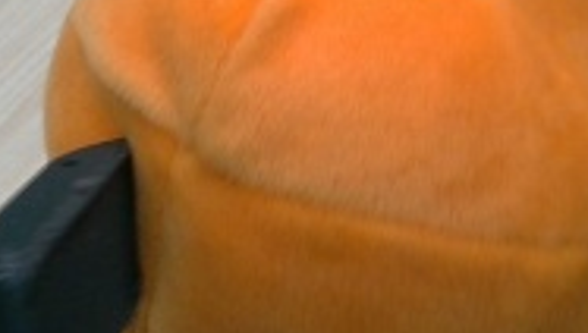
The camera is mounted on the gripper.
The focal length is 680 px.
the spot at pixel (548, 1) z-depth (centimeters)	9.5
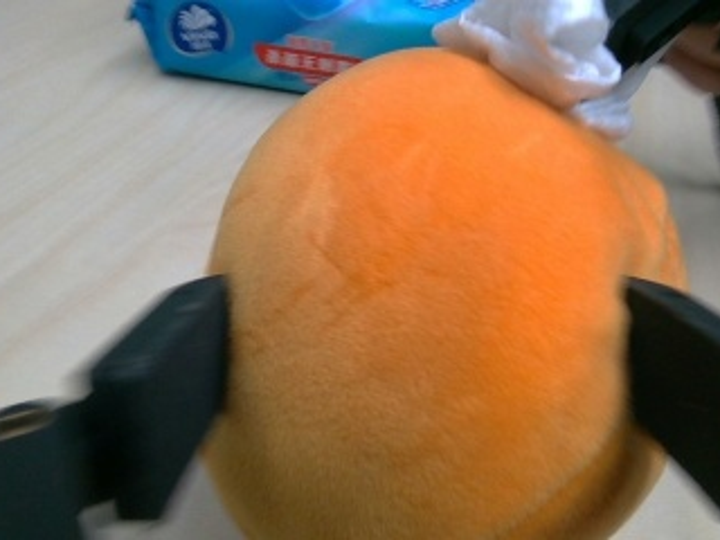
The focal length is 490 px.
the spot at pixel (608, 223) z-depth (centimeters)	8.8
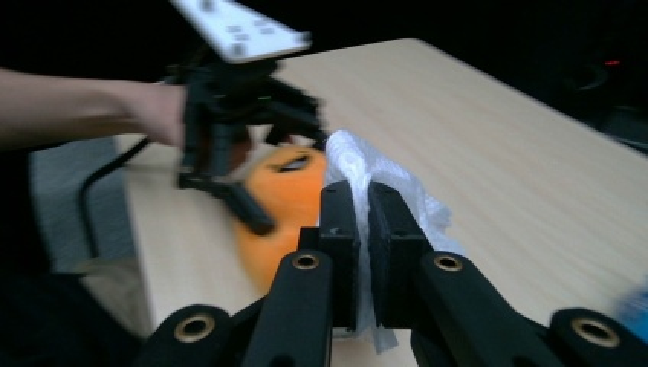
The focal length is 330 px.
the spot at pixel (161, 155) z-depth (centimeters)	38.8
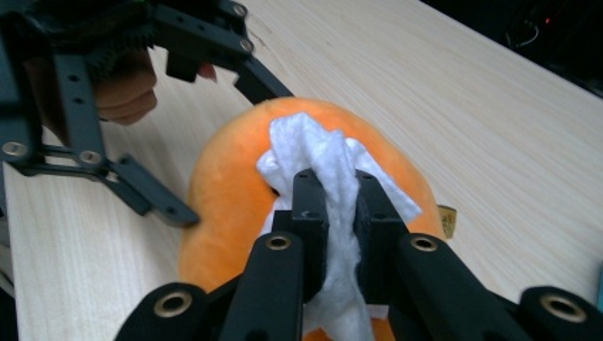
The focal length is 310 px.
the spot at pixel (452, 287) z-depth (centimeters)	5.4
